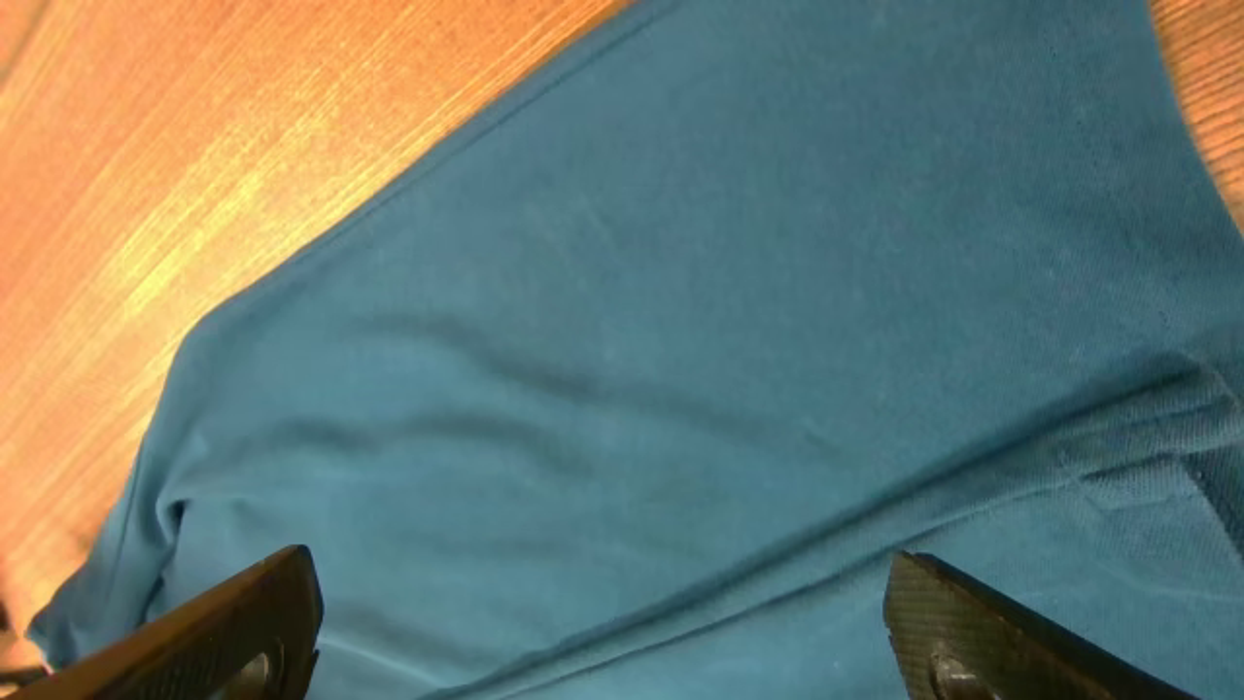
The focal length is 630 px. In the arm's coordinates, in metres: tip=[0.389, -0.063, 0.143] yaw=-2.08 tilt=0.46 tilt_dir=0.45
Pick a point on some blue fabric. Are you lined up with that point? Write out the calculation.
Blue fabric: at (780, 314)
Where the gripper would land: (774, 378)
Error right in the image: about 0.002 m
Error up in the image: about 0.024 m
Image right, in the arm's axes = (cos(yaw), sin(yaw)) = (cos(-2.08), sin(-2.08)) = (-0.487, -0.873)
Image up, in the arm's axes = (-sin(yaw), cos(yaw)) = (0.873, -0.487)
Move = error right * image right + error up * image up = 0.002 * (-0.487, -0.873) + 0.024 * (0.873, -0.487) = (0.020, -0.013) m
Goal = tip + move = (0.389, -0.063) + (0.020, -0.013) = (0.409, -0.076) m
Length of the move = sqrt(0.020^2 + (-0.013)^2) = 0.024 m
Lined up (within 0.02 m)? 0.024 >= 0.02, so no
